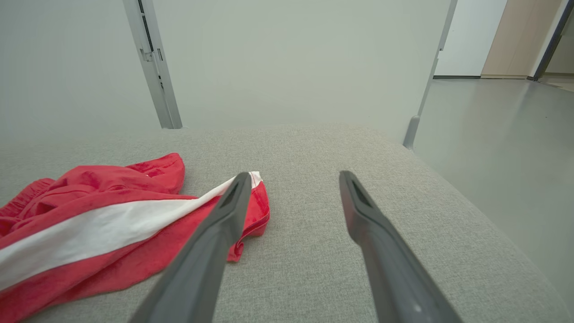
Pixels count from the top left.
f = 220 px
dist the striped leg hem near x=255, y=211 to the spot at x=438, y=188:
0.271 metres.
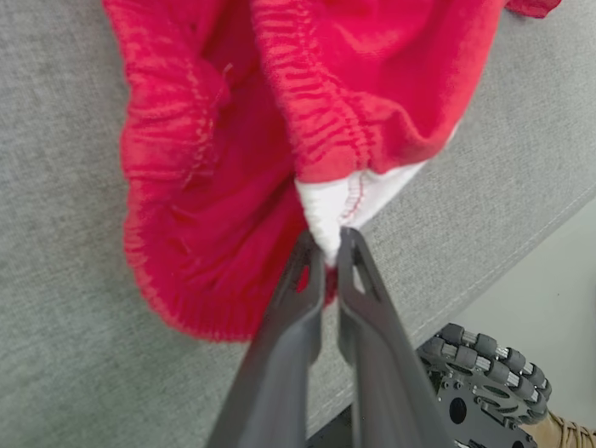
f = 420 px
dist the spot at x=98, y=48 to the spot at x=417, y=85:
0.082 metres.
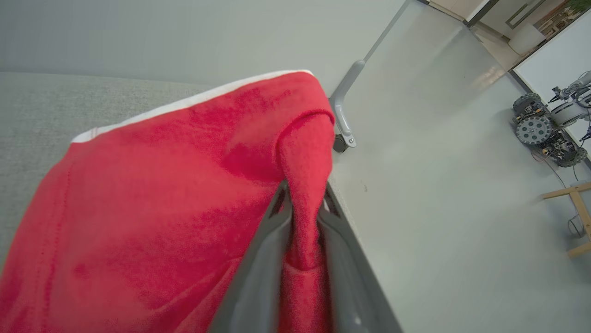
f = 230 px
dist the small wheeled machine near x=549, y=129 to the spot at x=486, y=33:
2.507 metres.
